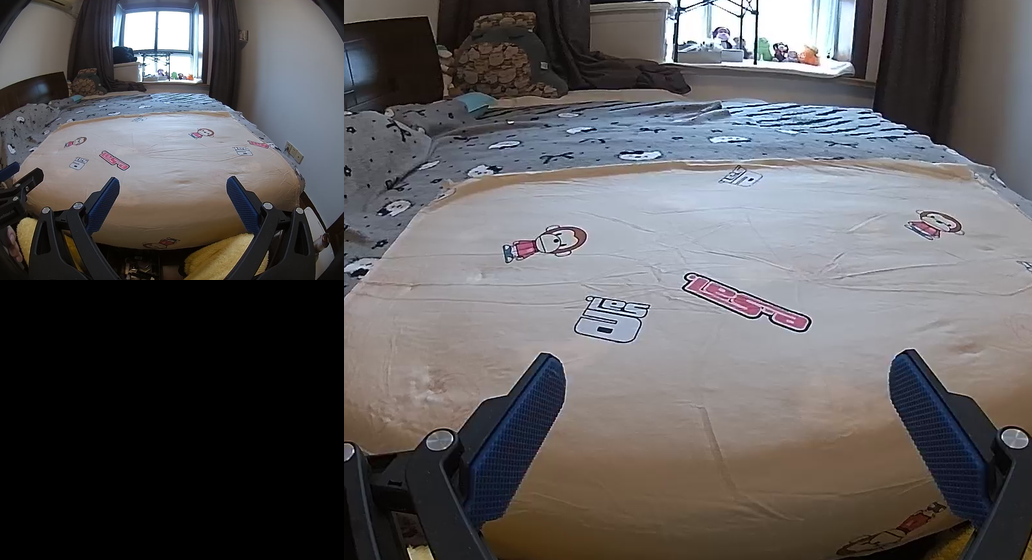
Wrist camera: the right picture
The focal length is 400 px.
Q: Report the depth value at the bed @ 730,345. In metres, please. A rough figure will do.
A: Depth: 0.36 metres.
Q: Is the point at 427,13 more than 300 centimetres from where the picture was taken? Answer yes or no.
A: no
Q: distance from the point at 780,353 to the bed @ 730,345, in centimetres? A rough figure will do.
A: About 5 centimetres.
